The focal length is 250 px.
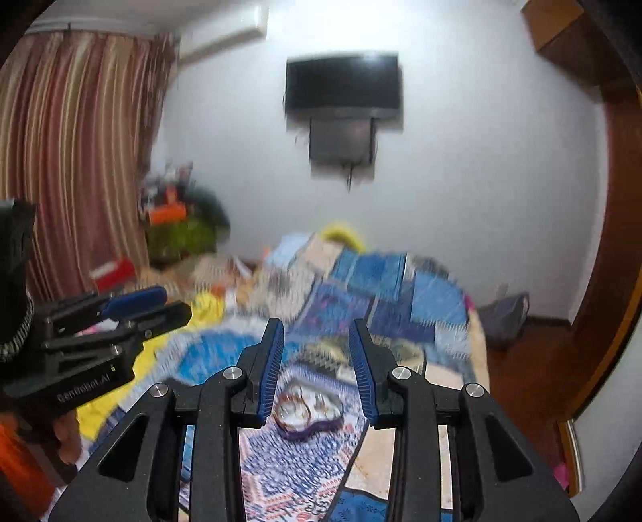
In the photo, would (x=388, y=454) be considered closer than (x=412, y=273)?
Yes

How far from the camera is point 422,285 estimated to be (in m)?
0.80

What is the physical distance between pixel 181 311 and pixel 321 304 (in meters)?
0.62

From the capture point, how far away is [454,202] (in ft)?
4.34

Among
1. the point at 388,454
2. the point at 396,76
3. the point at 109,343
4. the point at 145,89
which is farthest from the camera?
the point at 145,89

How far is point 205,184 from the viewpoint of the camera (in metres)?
1.86

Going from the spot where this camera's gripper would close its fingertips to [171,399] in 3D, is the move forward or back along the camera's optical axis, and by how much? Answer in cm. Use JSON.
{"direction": "back", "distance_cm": 6.7}

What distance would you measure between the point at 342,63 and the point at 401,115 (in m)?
0.50

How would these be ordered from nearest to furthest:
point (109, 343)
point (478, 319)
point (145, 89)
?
point (109, 343) → point (478, 319) → point (145, 89)

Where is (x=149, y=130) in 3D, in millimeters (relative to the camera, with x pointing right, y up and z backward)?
(-1479, 1231, -1649)

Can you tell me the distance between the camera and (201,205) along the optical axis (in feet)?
5.50

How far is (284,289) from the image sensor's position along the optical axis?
0.79 m

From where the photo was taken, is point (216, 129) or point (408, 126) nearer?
point (408, 126)

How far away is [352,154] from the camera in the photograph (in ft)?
4.48

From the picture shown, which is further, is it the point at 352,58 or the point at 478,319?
the point at 352,58

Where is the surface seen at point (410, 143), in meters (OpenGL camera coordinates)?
(0.590, 0.739, -1.286)

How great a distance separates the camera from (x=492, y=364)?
3.558ft

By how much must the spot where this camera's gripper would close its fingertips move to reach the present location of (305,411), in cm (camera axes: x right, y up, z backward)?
(-1.1, -17.8, -19.2)

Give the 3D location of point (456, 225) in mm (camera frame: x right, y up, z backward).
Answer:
(910, 252, -1374)

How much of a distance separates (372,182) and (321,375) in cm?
132.0

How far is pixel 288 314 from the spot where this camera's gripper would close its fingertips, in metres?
0.61

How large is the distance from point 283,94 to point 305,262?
4.256 feet

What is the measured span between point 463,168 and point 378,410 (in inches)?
62.96

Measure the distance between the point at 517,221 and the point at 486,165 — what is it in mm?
430

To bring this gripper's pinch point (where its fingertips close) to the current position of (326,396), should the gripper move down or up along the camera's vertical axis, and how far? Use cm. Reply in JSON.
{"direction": "down", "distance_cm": 16.6}

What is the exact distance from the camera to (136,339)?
10.9 cm

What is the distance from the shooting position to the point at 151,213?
1.42 m
